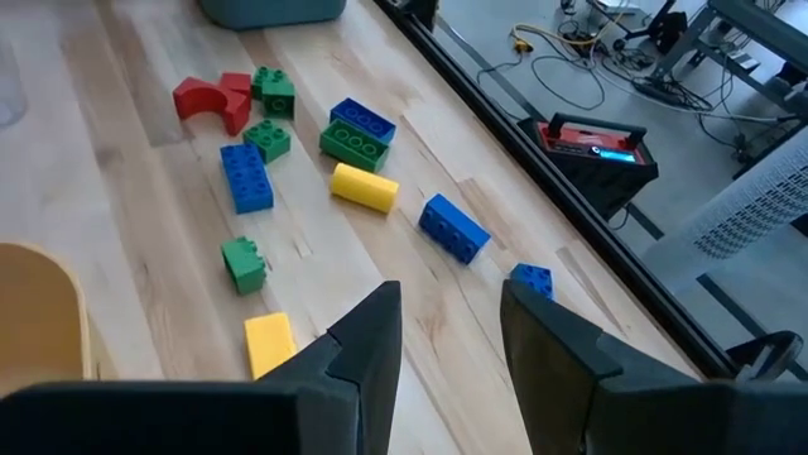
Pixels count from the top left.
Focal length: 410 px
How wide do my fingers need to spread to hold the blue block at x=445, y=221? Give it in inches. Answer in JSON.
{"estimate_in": 1.4}
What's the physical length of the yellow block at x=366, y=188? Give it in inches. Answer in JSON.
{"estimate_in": 2.3}
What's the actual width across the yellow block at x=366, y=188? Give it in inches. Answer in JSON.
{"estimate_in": 1.2}
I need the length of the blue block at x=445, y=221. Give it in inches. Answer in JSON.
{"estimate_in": 2.4}
